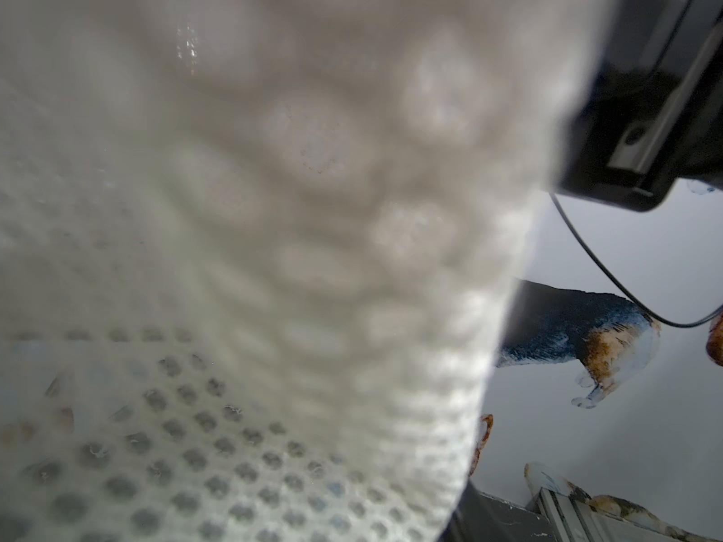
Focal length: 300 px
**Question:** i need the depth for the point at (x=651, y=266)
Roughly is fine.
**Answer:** 17 in

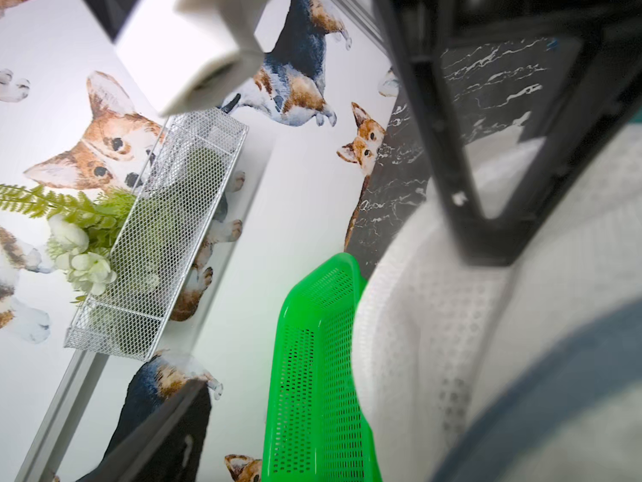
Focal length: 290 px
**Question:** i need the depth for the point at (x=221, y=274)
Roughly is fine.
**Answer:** 24 in

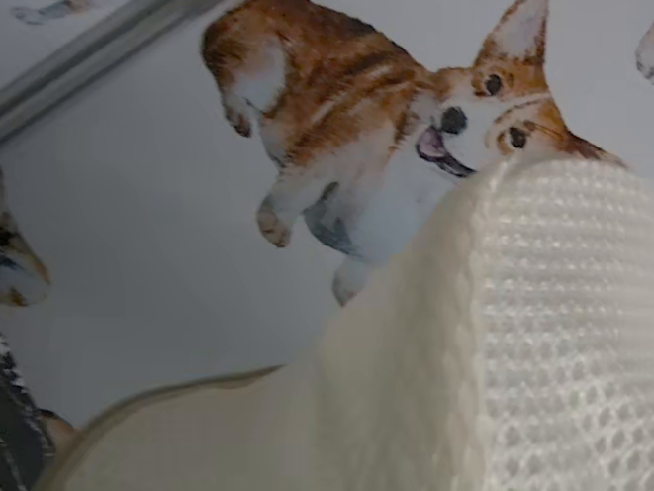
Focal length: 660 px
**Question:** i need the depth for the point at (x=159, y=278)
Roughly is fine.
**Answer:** 28 in

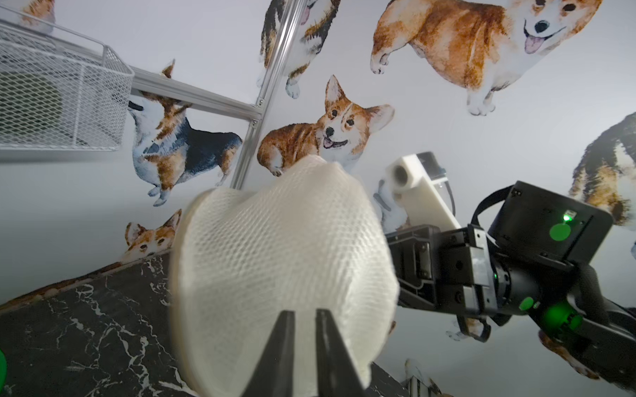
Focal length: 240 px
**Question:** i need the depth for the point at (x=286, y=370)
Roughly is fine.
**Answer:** 3 in

